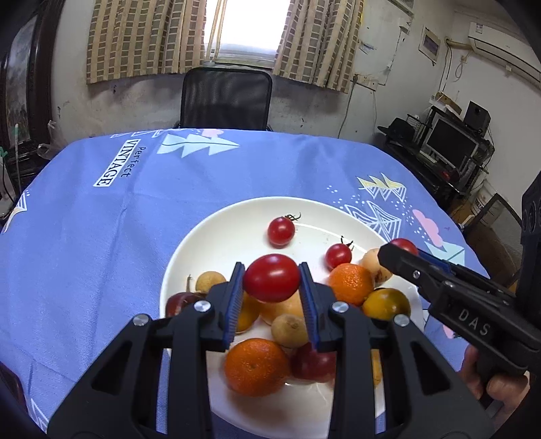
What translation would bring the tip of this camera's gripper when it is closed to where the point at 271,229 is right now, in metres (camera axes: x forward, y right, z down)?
(0.094, 0.001, -0.019)

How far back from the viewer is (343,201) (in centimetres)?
33.2

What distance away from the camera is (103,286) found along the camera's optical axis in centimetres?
15.0

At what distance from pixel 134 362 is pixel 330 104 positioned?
1.45 meters

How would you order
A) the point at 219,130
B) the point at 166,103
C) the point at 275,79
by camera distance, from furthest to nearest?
the point at 275,79 → the point at 166,103 → the point at 219,130

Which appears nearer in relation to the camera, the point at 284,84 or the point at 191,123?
the point at 191,123

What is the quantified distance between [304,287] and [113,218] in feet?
0.82

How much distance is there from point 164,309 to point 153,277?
2.39 inches

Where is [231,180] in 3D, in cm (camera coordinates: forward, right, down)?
(31.7, -6.1, -5.3)

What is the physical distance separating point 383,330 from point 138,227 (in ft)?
0.83

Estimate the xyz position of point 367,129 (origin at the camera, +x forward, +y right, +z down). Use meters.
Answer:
(1.338, 0.722, -0.635)

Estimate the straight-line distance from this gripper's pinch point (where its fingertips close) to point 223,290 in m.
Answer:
0.04

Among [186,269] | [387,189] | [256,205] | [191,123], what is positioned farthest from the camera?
[191,123]

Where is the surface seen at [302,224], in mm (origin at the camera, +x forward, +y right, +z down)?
(253, 39, 12)

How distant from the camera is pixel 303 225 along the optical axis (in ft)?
0.83

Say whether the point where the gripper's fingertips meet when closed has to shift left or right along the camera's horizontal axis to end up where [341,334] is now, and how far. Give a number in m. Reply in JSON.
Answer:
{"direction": "right", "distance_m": 0.027}

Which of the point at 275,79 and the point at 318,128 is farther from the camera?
the point at 318,128

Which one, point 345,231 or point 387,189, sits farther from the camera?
point 387,189

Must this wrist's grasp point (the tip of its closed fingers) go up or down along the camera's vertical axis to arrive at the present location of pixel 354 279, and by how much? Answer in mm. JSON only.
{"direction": "down", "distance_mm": 23}

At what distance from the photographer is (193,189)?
0.28 m

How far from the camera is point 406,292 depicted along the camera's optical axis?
0.18m

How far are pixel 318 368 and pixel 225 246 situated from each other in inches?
5.76

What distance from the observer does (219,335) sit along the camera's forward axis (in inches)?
2.55

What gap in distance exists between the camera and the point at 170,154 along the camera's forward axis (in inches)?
13.38

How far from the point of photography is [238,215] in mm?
227

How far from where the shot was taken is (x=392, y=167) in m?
0.46

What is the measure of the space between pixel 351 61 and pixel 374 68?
0.989 ft
